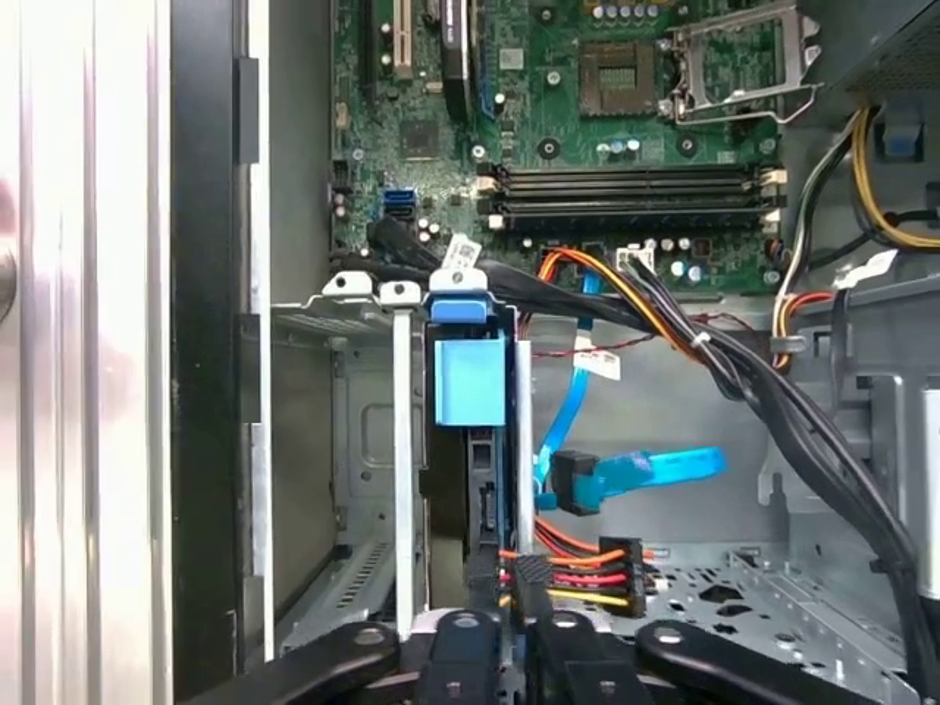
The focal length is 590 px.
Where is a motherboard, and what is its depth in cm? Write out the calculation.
Location: (514, 125)
Edges: (334, 148), (777, 148)
Size in pixels = 777 - 334 = 443 px
True size ~ 24.0 cm
Depth = focal length * true size / size in pixels = 590 * 24.0 / 443 = 32.0 cm
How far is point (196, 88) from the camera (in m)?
0.165
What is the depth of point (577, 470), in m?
0.209
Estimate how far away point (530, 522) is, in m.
0.186
